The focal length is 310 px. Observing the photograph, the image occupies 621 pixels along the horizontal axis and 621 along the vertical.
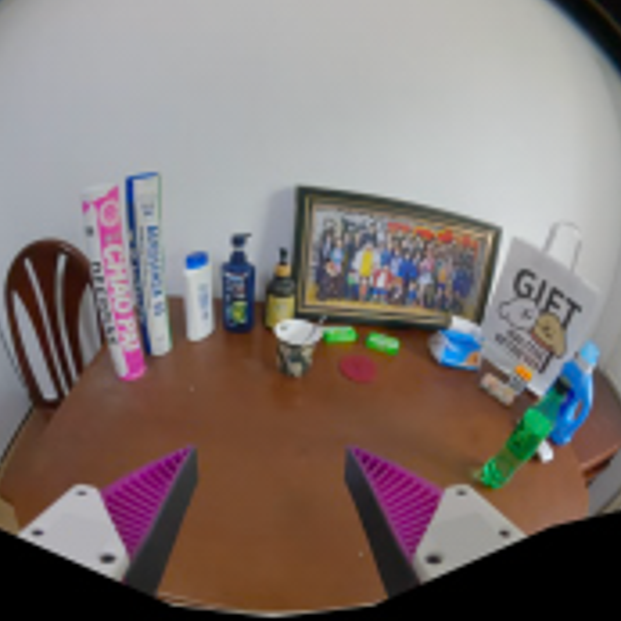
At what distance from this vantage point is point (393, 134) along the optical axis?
72.1cm

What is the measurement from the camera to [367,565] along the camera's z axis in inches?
12.58

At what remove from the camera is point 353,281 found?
0.838 m

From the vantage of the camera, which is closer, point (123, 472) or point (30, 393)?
point (123, 472)

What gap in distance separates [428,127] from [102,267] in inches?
33.44

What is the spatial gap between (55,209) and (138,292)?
554 mm

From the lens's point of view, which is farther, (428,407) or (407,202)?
(407,202)

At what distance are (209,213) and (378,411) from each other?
0.647 meters

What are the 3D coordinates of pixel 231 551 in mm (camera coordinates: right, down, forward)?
(-96, 321, 318)

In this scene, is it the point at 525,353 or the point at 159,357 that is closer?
the point at 159,357

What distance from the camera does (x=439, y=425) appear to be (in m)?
0.580

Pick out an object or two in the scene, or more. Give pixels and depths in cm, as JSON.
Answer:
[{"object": "green bottle", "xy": [518, 446], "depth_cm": 38.8}, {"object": "small cup", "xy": [296, 349], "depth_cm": 61.4}, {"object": "dark bottle", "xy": [238, 285], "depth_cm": 70.6}, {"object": "white bottle", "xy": [199, 296], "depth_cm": 67.6}, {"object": "framed photograph", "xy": [396, 260], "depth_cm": 82.7}, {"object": "chair", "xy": [52, 310], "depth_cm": 71.0}]

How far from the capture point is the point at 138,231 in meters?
0.508

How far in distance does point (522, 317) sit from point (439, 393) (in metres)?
0.328

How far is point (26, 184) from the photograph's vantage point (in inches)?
25.47

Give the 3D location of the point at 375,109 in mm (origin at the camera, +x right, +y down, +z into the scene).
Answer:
(185, -527, 686)

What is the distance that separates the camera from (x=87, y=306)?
78.1cm

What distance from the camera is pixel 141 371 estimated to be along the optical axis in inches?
23.00
